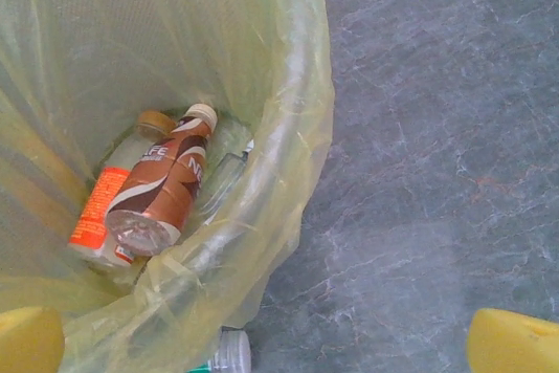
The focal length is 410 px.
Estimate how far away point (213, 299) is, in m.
0.122
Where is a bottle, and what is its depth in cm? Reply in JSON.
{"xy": [149, 210], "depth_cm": 30.3}
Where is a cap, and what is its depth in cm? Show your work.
Pixel: (200, 110)
Opposite edges: (190, 107), (216, 121)
Size in pixels = √((216 - 190)² + (121 - 107)²) = 30 px
Real size ≈ 2.9 cm
Distance from the camera = focal length · real size / size in pixels = 410 · 2.9 / 30 = 39.6 cm
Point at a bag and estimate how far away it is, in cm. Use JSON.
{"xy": [65, 29], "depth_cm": 29.7}
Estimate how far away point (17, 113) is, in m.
0.312
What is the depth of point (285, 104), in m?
0.124
